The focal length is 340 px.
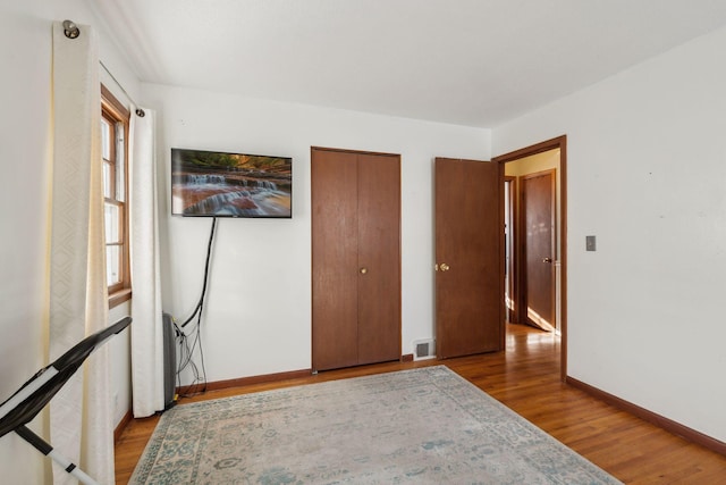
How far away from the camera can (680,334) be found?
232 cm

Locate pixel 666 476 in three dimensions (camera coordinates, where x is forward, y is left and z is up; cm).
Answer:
(189, -167, -128)

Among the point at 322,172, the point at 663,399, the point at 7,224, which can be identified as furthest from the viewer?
the point at 322,172

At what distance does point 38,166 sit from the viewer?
1372 millimetres

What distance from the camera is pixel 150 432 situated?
7.73 feet

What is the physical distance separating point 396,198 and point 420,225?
0.41 meters

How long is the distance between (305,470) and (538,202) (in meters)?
4.63

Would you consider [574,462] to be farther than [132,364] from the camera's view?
No

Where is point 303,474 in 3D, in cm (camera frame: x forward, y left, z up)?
(191, 33, -128)

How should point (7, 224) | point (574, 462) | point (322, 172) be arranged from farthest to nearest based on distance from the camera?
point (322, 172)
point (574, 462)
point (7, 224)

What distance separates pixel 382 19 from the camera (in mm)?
2031

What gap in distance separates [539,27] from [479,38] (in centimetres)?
35

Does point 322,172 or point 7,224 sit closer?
point 7,224

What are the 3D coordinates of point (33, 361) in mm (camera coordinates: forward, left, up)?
(1333, 1274, -460)

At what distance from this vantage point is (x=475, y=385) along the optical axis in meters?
3.05

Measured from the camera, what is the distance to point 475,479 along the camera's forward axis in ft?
6.07

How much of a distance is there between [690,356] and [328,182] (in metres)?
3.03

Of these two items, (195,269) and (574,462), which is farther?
(195,269)

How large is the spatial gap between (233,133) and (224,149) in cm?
17

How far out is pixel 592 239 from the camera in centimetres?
291

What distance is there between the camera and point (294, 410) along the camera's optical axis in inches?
103

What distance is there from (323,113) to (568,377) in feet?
11.0

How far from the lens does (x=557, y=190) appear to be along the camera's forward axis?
188 inches
